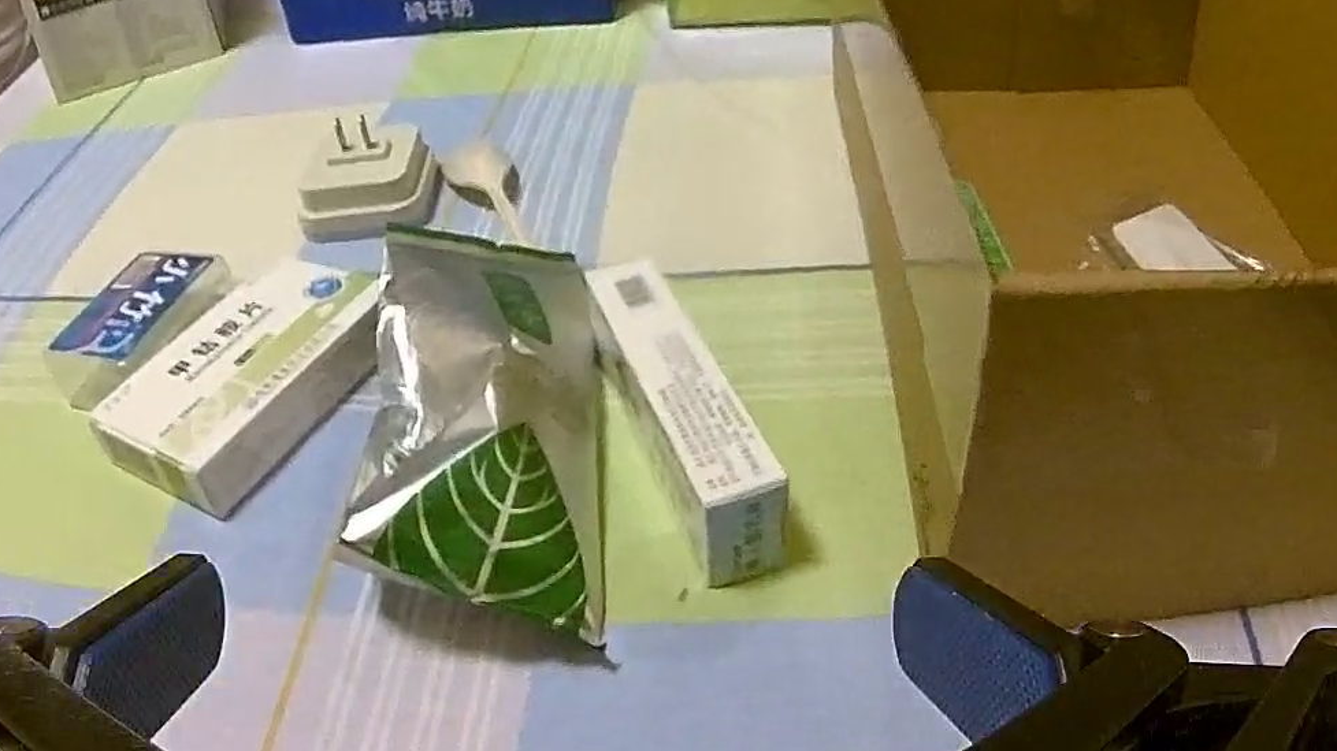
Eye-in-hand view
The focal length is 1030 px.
Q: If the robot shifts sideways to the camera's left, does it go toward or away from the cardboard box at pixel x=1098, y=43?
A: away from
Q: Which direction, left or right, would you tug the cardboard box at pixel x=1098, y=43 to get it nearer the middle of the image?
A: left
